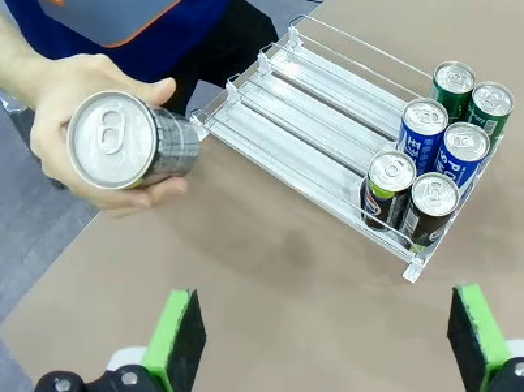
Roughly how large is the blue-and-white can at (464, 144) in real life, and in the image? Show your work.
True size ≈ 6.4 cm
Edges: (445, 175), (476, 127)
Size in pixels = √((476 − 445)² + (175 − 127)²) = 57 px
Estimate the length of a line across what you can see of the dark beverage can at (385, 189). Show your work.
True size ≈ 5.1 cm
Edges: (364, 182), (409, 197)
Size in pixels = √((409 − 364)² + (197 − 182)²) = 47 px
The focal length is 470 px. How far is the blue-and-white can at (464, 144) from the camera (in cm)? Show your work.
Depth = focal length × true size / size in pixels = 470 × 6.4 / 57 = 52.8 cm
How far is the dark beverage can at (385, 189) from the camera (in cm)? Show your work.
Depth = focal length × true size / size in pixels = 470 × 5.1 / 47 = 51.0 cm
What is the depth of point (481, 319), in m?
0.122
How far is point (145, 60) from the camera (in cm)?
75.1
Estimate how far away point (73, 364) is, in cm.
49.3
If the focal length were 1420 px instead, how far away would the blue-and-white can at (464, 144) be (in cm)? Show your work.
Depth = focal length × true size / size in pixels = 1420 × 6.4 / 57 = 159.4 cm
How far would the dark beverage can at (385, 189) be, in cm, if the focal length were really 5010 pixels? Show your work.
Depth = focal length × true size / size in pixels = 5010 × 5.1 / 47 = 543.6 cm
